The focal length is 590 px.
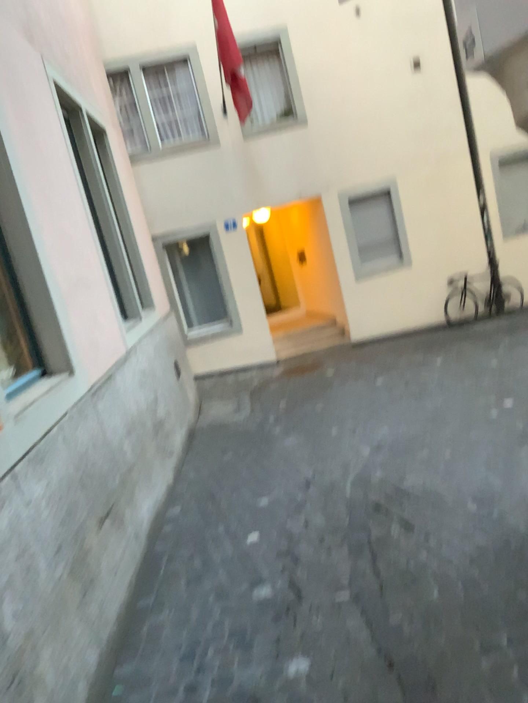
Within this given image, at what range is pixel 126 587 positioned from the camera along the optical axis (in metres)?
3.26

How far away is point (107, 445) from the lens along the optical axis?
3.57 meters

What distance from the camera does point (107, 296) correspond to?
15.6 feet

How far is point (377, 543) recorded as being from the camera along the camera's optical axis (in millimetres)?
3412

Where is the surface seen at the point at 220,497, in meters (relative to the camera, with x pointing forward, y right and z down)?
(4.80, -0.35, 1.25)

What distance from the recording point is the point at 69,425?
2.95 metres

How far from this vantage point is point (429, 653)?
2332 millimetres

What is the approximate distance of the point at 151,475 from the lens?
4.57m

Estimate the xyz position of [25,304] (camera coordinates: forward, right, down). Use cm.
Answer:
(318, -129, -21)

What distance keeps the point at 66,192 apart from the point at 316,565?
9.82 feet

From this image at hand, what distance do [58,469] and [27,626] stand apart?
747 mm

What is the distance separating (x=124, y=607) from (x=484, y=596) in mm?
1815

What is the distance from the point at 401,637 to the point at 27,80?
12.0 feet

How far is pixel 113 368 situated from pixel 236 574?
5.40 feet

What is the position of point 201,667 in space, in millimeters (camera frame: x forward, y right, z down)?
(2551, -269, 1406)

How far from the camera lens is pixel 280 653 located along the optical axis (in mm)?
2543

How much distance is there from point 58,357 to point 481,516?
8.49ft

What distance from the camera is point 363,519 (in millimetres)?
3818
